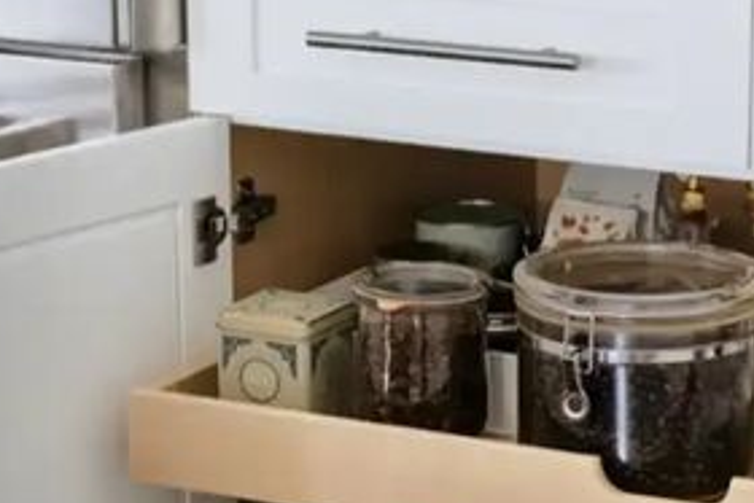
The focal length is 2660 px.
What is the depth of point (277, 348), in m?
2.242
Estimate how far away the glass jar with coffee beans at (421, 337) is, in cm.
221.1
